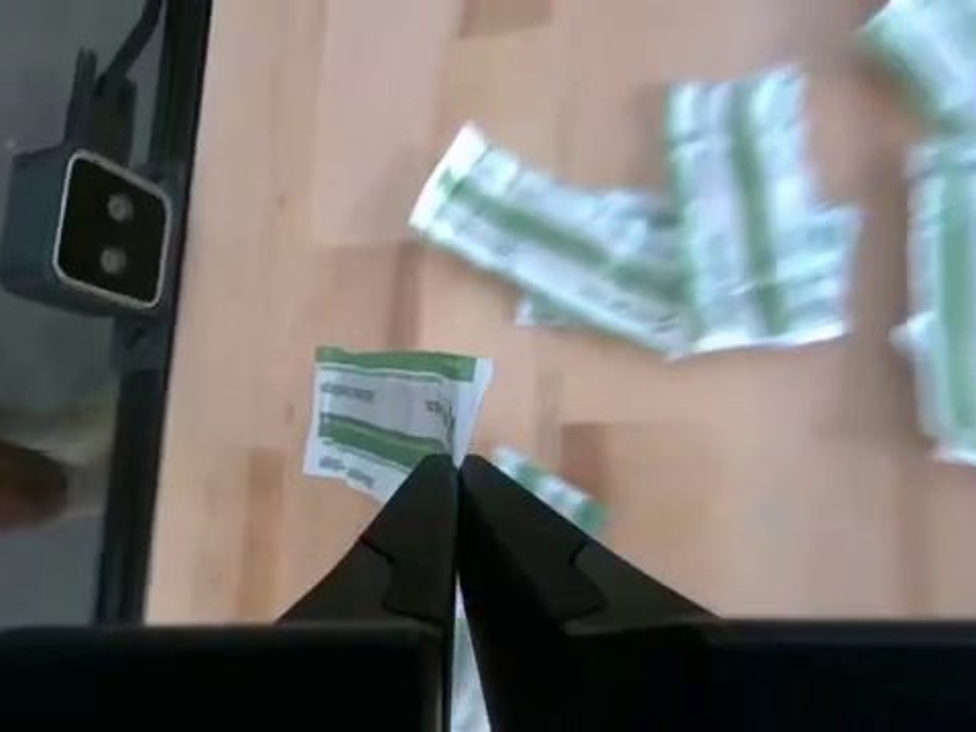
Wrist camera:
**From the point of view of a person staring straight into this camera, is the green-and-white packet @ <767, 242> toward their left or right?**
left

**Camera's view: is rightward or leftward the way to push the green-and-white packet @ <767, 242> so it ends up touching the green-striped packet @ <523, 224>?**
leftward

